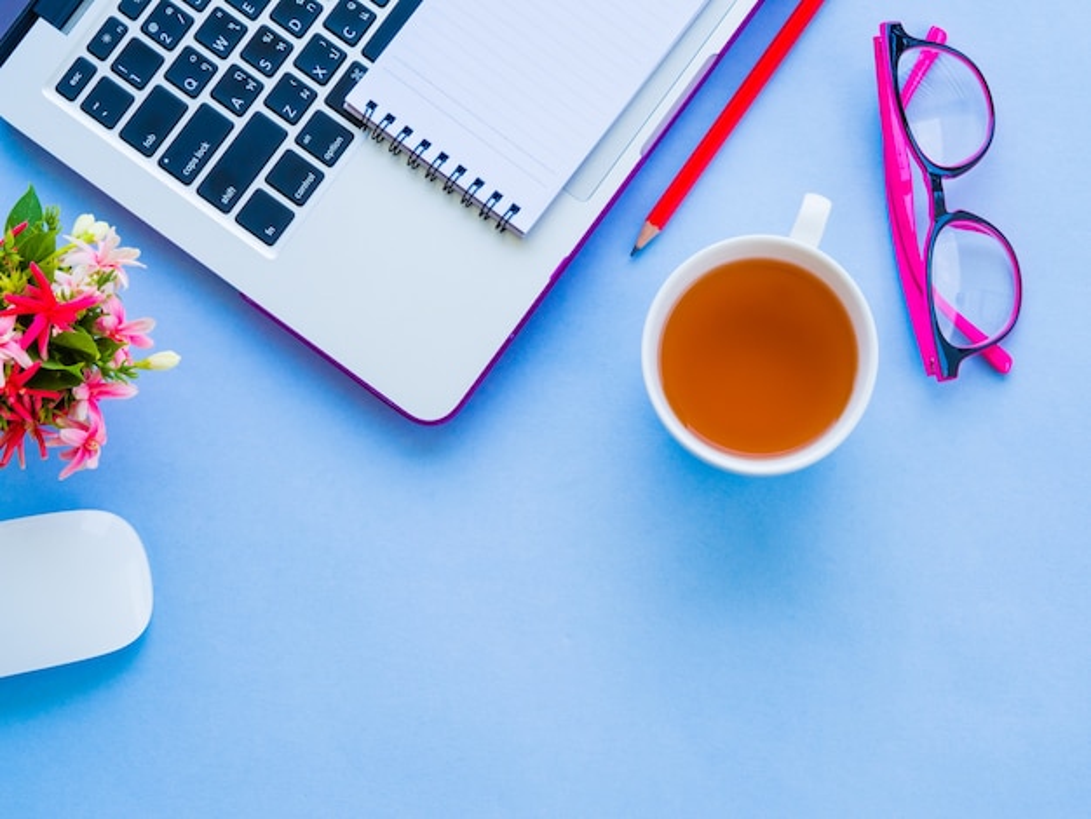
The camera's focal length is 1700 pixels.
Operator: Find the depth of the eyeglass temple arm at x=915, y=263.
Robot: 65.8 centimetres, roughly.
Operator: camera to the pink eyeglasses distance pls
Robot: 66.4 centimetres from the camera.
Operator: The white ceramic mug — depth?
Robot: The depth is 61.2 centimetres.
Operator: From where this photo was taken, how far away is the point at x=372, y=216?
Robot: The camera is 63.4 centimetres from the point at x=372, y=216.
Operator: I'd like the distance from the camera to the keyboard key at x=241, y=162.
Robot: About 62.5 centimetres from the camera.
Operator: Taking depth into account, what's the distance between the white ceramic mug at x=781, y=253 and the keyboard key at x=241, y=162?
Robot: The distance is about 20.1 centimetres.
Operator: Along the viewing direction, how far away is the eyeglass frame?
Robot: Its depth is about 65.4 centimetres.
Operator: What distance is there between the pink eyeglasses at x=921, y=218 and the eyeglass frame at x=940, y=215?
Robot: 1.1 centimetres
